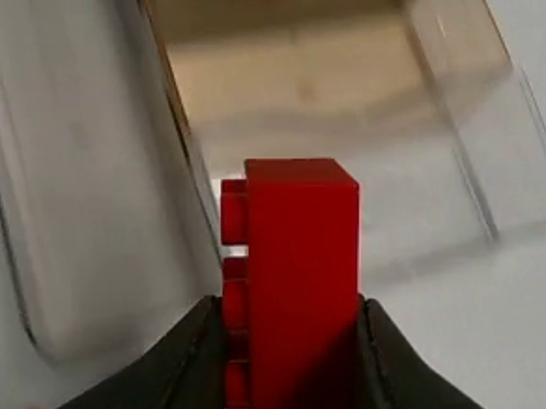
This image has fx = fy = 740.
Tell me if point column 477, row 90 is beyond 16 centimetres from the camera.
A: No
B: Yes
B
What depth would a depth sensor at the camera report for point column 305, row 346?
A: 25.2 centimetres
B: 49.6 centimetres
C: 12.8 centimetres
C
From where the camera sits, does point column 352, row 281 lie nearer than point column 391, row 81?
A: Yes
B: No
A
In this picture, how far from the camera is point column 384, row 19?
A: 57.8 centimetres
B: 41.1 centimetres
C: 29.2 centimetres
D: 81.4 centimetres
B
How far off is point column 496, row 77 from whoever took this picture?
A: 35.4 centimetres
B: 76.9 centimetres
A
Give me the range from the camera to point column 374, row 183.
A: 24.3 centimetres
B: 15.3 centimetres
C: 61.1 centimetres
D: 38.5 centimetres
D
